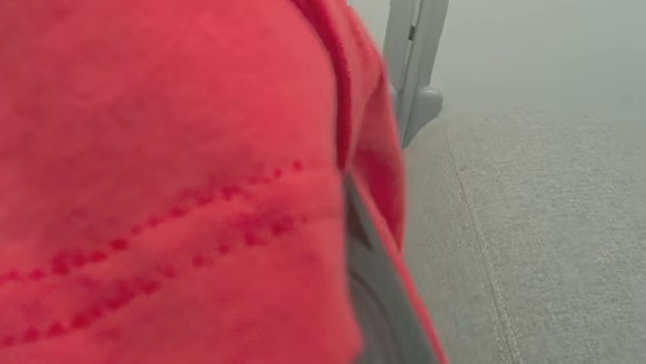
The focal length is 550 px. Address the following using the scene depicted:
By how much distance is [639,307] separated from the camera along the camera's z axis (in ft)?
1.07

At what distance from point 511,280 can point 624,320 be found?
63 mm

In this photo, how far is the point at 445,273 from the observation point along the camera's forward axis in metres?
0.40

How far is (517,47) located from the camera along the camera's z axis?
785 millimetres

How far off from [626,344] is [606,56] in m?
0.60

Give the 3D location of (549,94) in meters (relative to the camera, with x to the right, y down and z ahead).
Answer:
(0.328, -0.129, 0.825)

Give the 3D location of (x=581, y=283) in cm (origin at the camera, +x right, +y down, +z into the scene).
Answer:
(15.0, 5.9, 34.3)

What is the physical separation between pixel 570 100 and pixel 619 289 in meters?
0.56

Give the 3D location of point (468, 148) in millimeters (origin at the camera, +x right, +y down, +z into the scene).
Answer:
(125, -30, 490)

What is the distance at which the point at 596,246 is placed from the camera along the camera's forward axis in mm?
366

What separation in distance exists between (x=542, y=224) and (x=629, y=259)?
5.4cm

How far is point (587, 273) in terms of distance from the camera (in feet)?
1.15

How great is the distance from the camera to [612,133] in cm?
48.3

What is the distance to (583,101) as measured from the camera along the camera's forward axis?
0.83 metres

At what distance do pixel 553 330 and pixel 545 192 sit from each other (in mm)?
125

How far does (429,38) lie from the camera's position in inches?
30.67

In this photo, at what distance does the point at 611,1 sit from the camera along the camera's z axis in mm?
747
